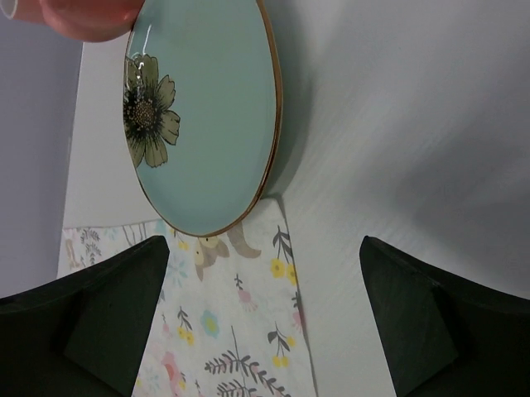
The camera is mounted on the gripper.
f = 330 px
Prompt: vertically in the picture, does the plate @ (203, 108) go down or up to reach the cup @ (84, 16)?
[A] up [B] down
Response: [A] up

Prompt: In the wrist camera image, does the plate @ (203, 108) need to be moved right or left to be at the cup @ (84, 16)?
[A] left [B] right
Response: [A] left

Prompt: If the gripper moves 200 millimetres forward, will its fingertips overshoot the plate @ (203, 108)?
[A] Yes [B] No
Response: [A] Yes

